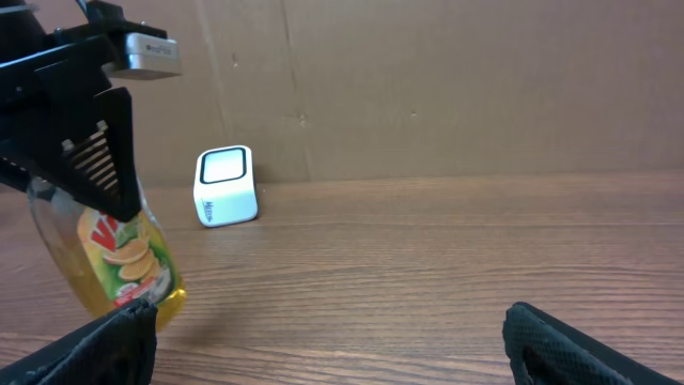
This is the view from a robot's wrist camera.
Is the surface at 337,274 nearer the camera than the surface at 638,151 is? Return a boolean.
True
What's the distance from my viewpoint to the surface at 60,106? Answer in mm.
164mm.
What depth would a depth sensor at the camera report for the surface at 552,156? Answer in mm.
573mm.
